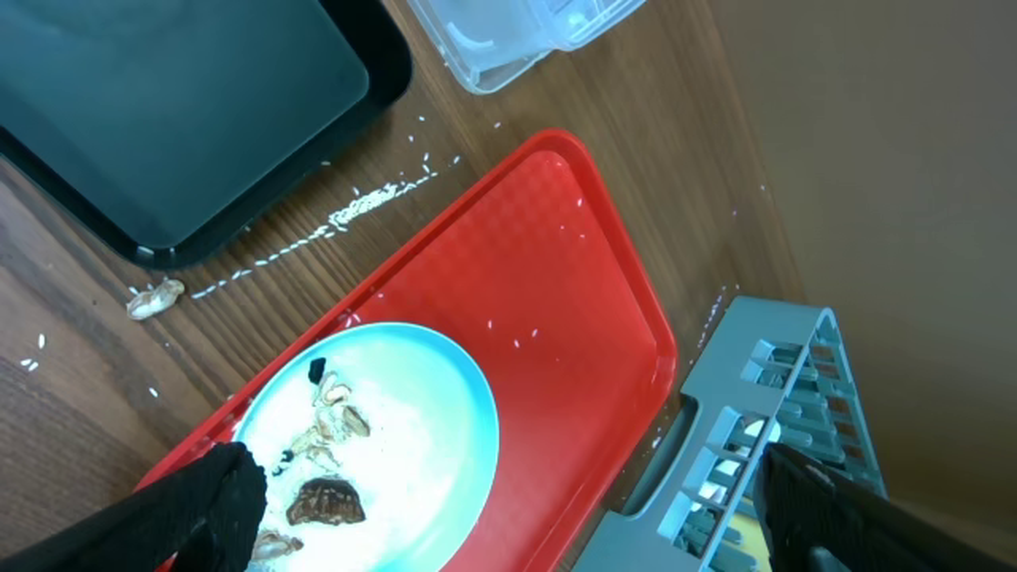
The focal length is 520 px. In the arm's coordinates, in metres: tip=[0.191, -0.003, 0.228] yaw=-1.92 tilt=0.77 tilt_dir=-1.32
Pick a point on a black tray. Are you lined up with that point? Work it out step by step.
Black tray: at (366, 24)
Where the gripper would land if it went straight down: (233, 327)
Gap right in the image ~ 0.067 m
Gap up in the image ~ 0.176 m
Image right, in the arm's axes = (cos(yaw), sin(yaw)) = (cos(-1.92), sin(-1.92)) = (-0.342, -0.940)
Image up, in the arm's axes = (-sin(yaw), cos(yaw)) = (0.940, -0.342)
Move = gap right * image right + gap up * image up = 0.067 * (-0.342, -0.940) + 0.176 * (0.940, -0.342) = (0.143, -0.123) m
New position = tip + move = (0.191, -0.003) + (0.143, -0.123) = (0.334, -0.126) m
Distance to move = sqrt(0.143**2 + (-0.123)**2) = 0.189 m
Lined up (within 0.02 m)? 0.189 >= 0.02, so no
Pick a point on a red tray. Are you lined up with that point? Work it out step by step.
Red tray: at (517, 275)
Where the gripper would land if it went straight down: (233, 327)
Gap right in the image ~ 0.201 m
Gap up in the image ~ 0.026 m
Image right, in the arm's axes = (cos(yaw), sin(yaw)) = (cos(-1.92), sin(-1.92)) = (-0.342, -0.940)
Image up, in the arm's axes = (-sin(yaw), cos(yaw)) = (0.940, -0.342)
Move = gap right * image right + gap up * image up = 0.201 * (-0.342, -0.940) + 0.026 * (0.940, -0.342) = (-0.044, -0.198) m
New position = tip + move = (0.191, -0.003) + (-0.044, -0.198) = (0.147, -0.201) m
Distance to move = sqrt((-0.044)**2 + (-0.198)**2) = 0.203 m
Lined up (within 0.02 m)? 0.203 >= 0.02, so no
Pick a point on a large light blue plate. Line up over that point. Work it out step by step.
Large light blue plate: at (398, 356)
Where the gripper would land if it went straight down: (233, 327)
Gap right in the image ~ 0.094 m
Gap up in the image ~ -0.025 m
Image right, in the arm's axes = (cos(yaw), sin(yaw)) = (cos(-1.92), sin(-1.92)) = (-0.342, -0.940)
Image up, in the arm's axes = (-sin(yaw), cos(yaw)) = (0.940, -0.342)
Move = gap right * image right + gap up * image up = 0.094 * (-0.342, -0.940) + (-0.025) * (0.940, -0.342) = (-0.056, -0.080) m
New position = tip + move = (0.191, -0.003) + (-0.056, -0.080) = (0.135, -0.083) m
Distance to move = sqrt((-0.056)**2 + (-0.080)**2) = 0.098 m
Lined up already (within 0.02 m)? 0.098 >= 0.02, so no
